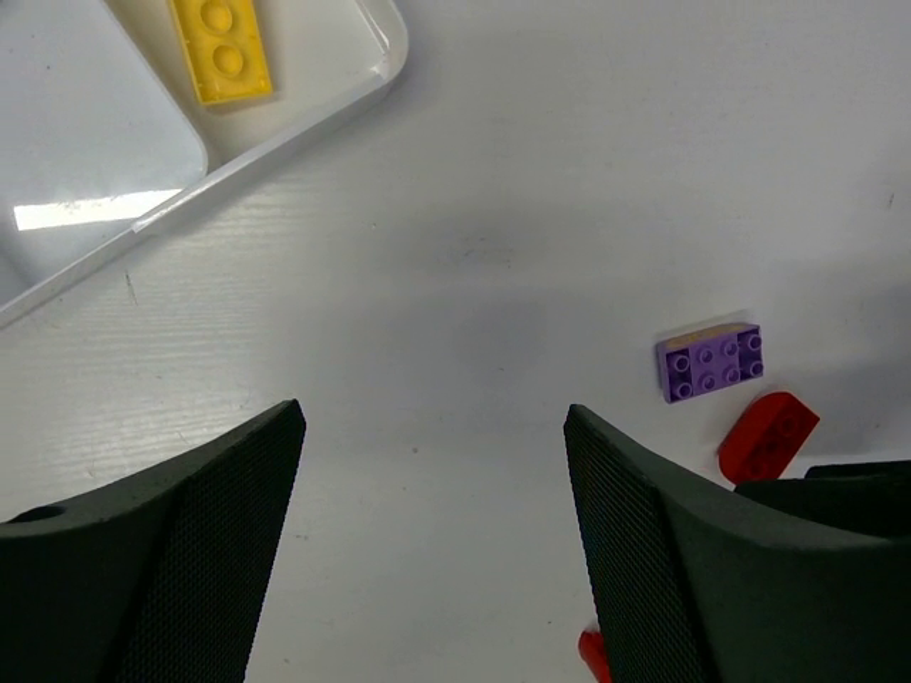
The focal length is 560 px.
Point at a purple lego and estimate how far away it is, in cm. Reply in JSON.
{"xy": [711, 363], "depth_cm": 31.2}
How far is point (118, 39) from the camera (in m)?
0.230
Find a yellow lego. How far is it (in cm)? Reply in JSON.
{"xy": [221, 49], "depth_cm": 22.8}
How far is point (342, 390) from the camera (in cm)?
28.5
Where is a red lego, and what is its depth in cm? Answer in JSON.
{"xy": [769, 434], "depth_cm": 32.8}
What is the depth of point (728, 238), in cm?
31.7
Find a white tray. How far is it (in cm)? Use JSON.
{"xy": [286, 143], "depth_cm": 25.0}
